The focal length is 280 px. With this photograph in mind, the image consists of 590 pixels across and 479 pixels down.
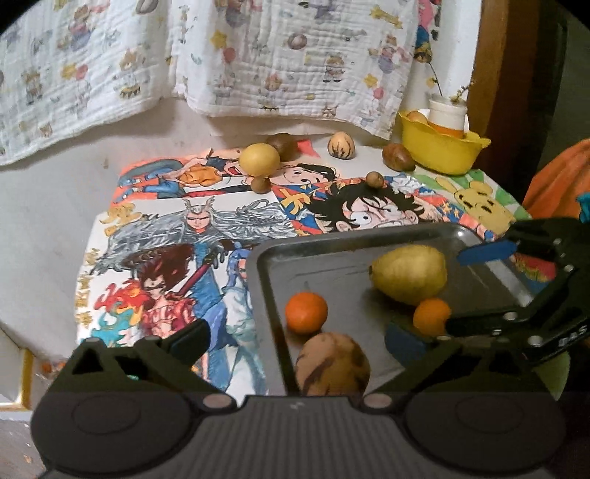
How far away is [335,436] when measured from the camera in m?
0.05

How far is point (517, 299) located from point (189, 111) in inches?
22.43

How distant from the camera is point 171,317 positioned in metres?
0.21

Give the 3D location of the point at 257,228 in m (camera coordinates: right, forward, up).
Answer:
(-0.047, 0.317, 0.032)

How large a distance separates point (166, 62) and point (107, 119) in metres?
0.13

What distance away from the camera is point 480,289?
262 mm

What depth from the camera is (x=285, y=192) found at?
0.39 metres

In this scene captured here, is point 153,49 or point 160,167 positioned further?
point 160,167

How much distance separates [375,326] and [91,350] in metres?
0.21

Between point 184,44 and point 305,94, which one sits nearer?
point 184,44

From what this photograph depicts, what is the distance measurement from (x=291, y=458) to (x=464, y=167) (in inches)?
23.86

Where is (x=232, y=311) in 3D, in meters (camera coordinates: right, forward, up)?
(-0.057, 0.230, -0.049)

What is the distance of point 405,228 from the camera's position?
1.046 feet

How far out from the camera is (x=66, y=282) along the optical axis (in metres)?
0.49

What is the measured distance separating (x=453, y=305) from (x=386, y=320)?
82mm

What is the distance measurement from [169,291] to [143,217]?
130mm

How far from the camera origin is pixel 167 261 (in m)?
0.25

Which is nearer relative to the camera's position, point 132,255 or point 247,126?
point 132,255

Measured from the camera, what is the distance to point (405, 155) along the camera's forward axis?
463 mm

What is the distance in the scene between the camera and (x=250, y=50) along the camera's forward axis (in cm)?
33.9

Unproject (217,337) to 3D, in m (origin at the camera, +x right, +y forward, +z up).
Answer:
(-0.066, 0.210, -0.067)

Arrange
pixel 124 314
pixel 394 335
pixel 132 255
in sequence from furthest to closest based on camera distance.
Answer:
pixel 132 255
pixel 124 314
pixel 394 335

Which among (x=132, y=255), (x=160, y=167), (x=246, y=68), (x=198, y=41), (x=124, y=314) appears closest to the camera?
(x=124, y=314)
